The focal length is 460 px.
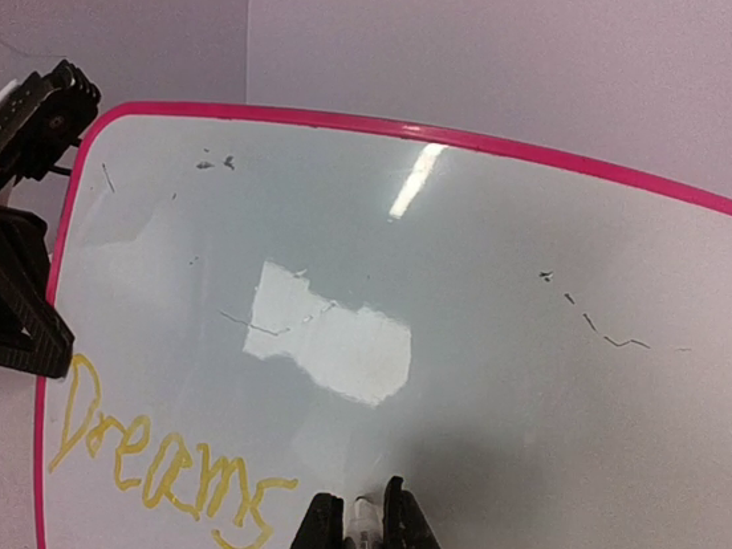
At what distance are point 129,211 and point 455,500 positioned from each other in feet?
0.512

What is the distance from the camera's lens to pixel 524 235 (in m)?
0.135

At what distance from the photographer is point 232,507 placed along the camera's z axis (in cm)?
14.4

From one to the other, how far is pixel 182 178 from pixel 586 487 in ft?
0.577

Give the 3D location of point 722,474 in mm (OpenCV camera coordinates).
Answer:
(126, 70, 117)

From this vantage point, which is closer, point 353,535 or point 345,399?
point 353,535

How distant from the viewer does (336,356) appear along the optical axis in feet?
0.467

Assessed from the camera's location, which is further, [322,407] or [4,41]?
[4,41]

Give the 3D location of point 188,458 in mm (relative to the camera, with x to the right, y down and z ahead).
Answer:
(-64, 66, 148)

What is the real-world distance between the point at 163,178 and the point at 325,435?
0.109 m

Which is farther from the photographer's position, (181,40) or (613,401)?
(181,40)

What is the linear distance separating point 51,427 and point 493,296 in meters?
0.187

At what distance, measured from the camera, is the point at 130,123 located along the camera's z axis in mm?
161

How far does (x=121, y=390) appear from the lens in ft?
0.506

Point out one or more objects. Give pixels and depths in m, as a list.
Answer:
- marker (365, 527): 0.080 m

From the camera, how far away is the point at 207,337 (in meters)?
0.150

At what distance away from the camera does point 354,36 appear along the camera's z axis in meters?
0.603

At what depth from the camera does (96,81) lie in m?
0.534
